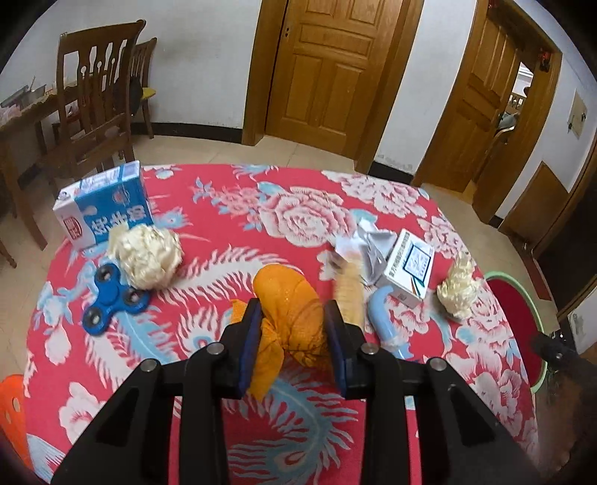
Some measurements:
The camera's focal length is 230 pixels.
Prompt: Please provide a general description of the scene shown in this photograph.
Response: A table covered with a red floral cloth stands in a room with white walls, wooden doors and a tiled floor. On the table are a blue and white carton, a blue three-lobed spinner, crumpled pale balls, a small white and blue box, and a bundled orange item near the dark gripper. A wooden chair and another table are visible in the background on the left.

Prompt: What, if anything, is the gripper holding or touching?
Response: The gripper's jaws are positioned around a bundled orange item that looks like soft cloth or plastic, and they appear to be gripping it.

Prompt: Is the blue fidget spinner located at (112, 302) nearer to the camera than the blue milk carton located at (108, 209), or the other way round?
Response: The blue fidget spinner

Prompt: What is the distance between the white box located at (409, 269) and the blue fidget spinner located at (112, 302), measured point to point? Use millimeters.
Response: About 277 millimeters

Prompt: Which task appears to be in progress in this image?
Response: The gripper appears to be picking up or placing an item among the assorted objects on the table.

Prompt: What distance separates the point located at (349, 291) from the camera? Use millimeters.
Response: About 167 millimeters

